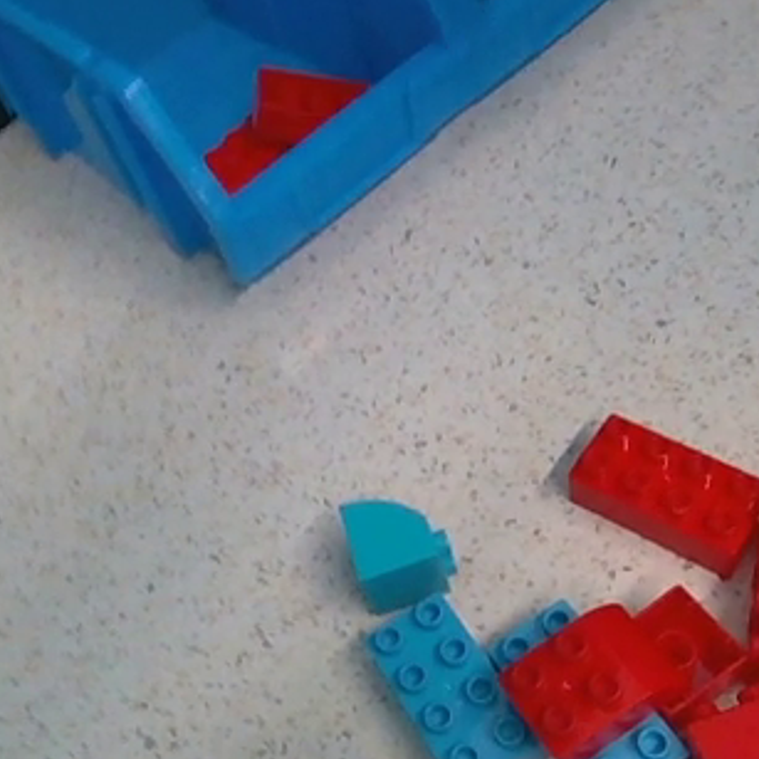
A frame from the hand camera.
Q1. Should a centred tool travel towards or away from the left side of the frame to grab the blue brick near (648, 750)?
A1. away from

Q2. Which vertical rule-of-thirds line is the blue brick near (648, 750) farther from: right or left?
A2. left

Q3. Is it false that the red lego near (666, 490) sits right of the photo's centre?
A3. no

